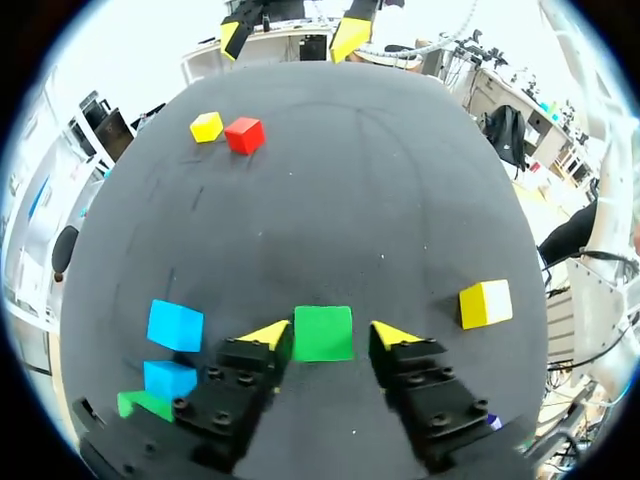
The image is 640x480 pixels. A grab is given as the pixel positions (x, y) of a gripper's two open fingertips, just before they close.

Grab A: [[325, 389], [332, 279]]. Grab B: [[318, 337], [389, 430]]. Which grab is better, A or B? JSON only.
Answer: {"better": "A", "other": "finger_hits_object"}

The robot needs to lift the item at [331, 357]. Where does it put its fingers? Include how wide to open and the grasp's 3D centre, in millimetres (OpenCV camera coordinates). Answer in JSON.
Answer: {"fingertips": [[282, 334], [364, 333]], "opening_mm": 52, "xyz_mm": [-4, 57, 124]}

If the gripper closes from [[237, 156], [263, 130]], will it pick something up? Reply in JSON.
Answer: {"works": true}

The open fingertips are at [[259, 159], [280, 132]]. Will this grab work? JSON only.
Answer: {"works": false, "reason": "misses"}

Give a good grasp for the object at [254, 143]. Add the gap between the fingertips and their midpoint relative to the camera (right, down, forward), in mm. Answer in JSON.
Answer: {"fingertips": [[217, 143], [281, 134]], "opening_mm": 82, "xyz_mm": [-94, -123, 207]}

